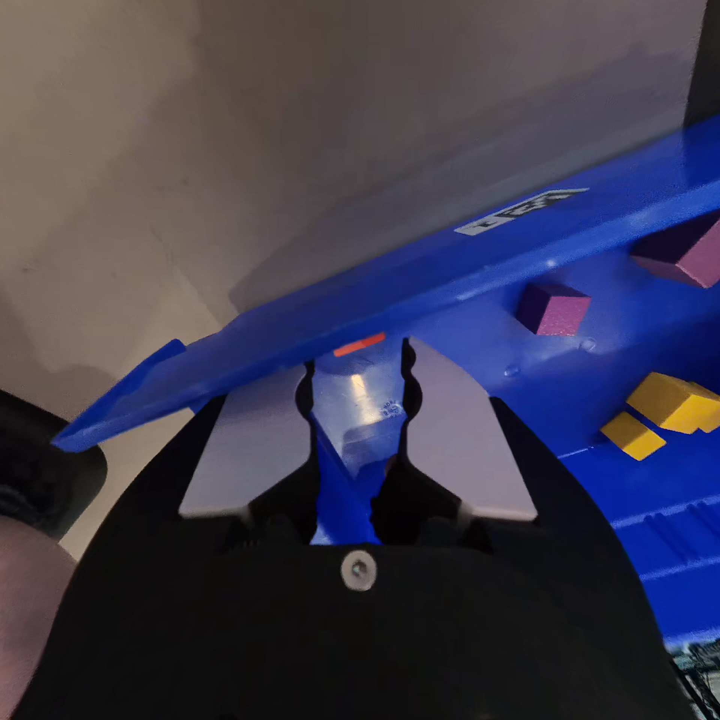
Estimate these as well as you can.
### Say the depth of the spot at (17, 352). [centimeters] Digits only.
16.3

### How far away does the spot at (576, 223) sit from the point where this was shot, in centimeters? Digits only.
5.6

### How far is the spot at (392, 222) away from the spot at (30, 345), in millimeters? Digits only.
200

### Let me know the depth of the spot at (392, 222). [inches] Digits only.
5.6

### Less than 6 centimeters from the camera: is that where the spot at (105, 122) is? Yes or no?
No

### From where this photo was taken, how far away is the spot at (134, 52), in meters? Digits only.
0.108

